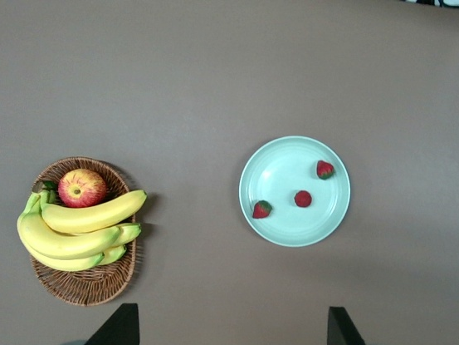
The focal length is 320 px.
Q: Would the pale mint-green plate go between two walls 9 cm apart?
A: no
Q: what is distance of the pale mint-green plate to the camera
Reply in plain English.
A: It's about 59.3 cm away.
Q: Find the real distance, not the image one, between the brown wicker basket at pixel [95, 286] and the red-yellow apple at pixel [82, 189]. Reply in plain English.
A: About 20.2 cm.
